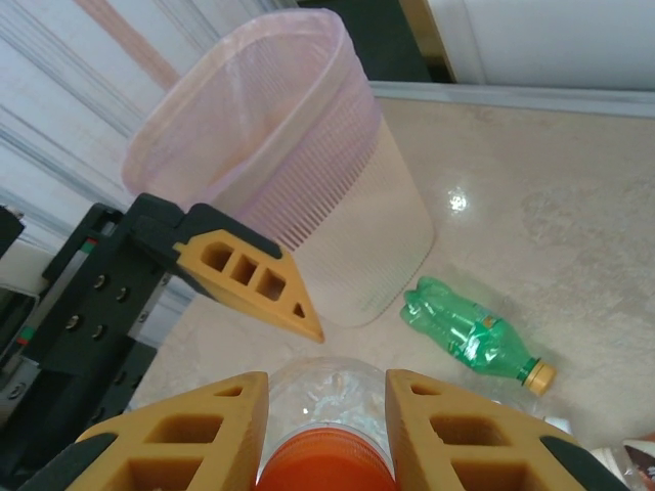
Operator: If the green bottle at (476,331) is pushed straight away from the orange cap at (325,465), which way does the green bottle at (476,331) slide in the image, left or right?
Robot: right
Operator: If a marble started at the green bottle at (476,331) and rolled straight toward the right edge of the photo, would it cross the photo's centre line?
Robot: no
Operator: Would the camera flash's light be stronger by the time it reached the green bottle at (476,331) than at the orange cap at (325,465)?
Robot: no
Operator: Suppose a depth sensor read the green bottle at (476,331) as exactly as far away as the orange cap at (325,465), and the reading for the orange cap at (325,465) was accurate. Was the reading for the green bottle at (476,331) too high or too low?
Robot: too low
